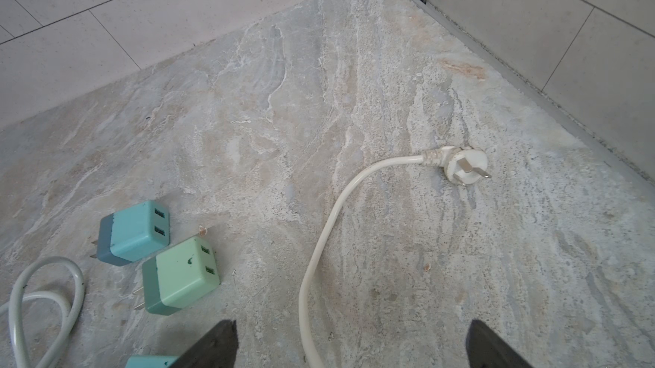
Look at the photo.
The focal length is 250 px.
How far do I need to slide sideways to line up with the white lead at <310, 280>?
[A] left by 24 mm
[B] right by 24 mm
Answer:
[A]
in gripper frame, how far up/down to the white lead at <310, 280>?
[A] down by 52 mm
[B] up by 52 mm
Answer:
[A]
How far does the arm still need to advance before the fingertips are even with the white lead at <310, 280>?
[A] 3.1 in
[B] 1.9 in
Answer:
[A]
